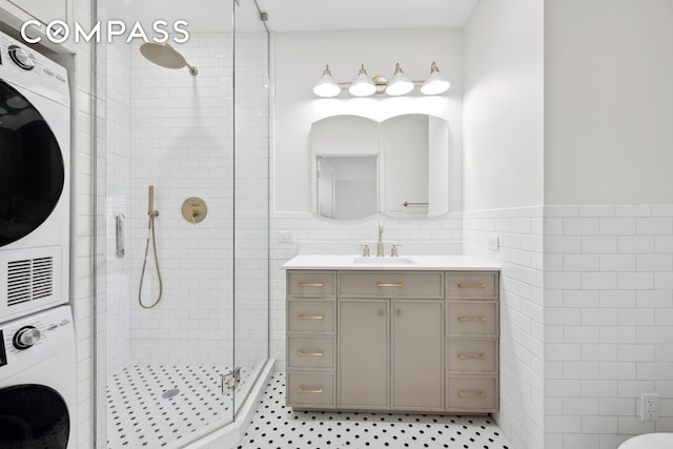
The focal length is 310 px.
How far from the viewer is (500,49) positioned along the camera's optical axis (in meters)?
1.81

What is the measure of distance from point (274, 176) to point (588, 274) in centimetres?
206

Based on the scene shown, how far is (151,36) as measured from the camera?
1507mm

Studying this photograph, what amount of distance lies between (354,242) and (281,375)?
3.90 ft

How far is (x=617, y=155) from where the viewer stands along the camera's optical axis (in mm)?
1393

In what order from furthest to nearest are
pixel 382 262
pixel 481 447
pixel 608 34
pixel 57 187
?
pixel 382 262 > pixel 481 447 > pixel 608 34 > pixel 57 187

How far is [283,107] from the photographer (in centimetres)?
249

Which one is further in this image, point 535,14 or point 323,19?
point 323,19

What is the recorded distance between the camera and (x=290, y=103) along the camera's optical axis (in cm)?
248

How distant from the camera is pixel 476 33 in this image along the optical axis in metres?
2.15

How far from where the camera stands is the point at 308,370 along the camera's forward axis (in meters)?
1.90

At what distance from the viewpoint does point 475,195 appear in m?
2.19

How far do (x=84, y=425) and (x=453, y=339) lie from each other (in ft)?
5.88

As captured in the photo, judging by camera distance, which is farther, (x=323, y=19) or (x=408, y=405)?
(x=323, y=19)

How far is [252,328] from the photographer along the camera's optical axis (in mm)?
2160

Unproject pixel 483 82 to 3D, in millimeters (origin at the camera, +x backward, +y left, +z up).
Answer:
(-2057, -970, 939)

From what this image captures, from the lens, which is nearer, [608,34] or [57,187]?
[57,187]

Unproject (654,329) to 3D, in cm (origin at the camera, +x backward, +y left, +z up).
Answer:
(-141, -145, -48)

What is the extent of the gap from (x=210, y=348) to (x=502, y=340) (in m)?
1.65

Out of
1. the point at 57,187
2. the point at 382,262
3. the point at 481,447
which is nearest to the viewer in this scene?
the point at 57,187

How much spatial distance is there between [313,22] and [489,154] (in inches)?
64.1

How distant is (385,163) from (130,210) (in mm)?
1730

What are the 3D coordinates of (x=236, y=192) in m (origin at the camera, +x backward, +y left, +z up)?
(-1.92, 0.62, 0.19)
